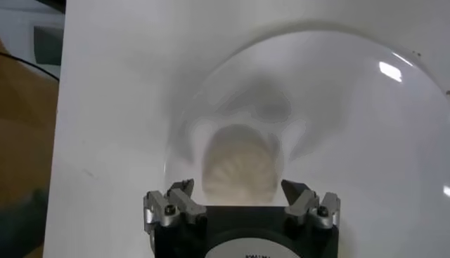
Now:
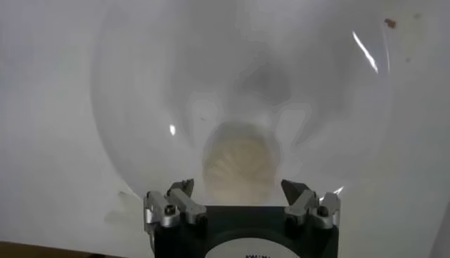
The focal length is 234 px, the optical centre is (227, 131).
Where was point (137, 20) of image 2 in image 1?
[203, 127]
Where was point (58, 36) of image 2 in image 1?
[130, 145]
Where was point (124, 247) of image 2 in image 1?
out of view
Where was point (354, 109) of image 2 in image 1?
[430, 186]
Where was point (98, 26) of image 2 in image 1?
[165, 133]
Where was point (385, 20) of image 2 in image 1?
[447, 92]
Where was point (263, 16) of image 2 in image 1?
[320, 106]
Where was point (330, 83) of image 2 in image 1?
[398, 161]
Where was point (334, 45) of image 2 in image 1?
[397, 124]
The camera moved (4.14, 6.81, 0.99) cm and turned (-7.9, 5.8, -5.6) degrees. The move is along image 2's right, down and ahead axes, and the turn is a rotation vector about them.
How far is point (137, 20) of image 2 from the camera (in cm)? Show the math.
In image 1: (203, 127)
Lens distortion: small
With the camera's turn undone = (203, 127) rotated by (7.9, -5.8, 5.6) degrees = (180, 91)
Parallax in y = 91 − 20 = 71 px
Pixels from centre = 91 − 131 = -40 px
Depth = (focal length × move down − pixels from centre × move ahead) / parallax = (234 × 6.81 − (-40) × 0.99) / 71 = (1593.54 − (-39.6)) / 71 = 1633.14 / 71 = 23.0 cm
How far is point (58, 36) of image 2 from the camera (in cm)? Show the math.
In image 1: (130, 145)
Lens distortion: small
With the camera's turn undone = (130, 145) rotated by (7.9, -5.8, 5.6) degrees = (101, 101)
Parallax in y = 101 − 36 = 65 px
Pixels from centre = 101 − 131 = -30 px
Depth = (focal length × move down − pixels from centre × move ahead) / parallax = (234 × 6.81 − (-30) × 0.99) / 65 = (1593.54 − (-29.7)) / 65 = 1623.24 / 65 = 25.0 cm
